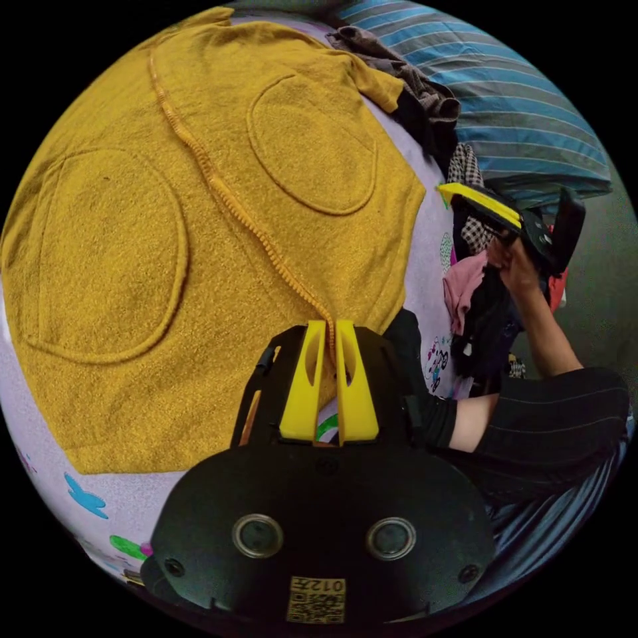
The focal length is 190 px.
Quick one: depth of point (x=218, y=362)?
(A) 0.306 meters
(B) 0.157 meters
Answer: B
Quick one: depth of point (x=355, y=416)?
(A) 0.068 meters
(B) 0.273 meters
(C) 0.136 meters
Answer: A
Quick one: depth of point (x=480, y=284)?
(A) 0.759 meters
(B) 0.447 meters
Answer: B
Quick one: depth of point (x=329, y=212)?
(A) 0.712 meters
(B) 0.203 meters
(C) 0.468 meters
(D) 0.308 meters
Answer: B
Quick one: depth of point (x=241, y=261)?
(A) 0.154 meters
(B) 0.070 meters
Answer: A
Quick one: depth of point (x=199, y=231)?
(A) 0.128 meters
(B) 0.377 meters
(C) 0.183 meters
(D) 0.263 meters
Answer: A
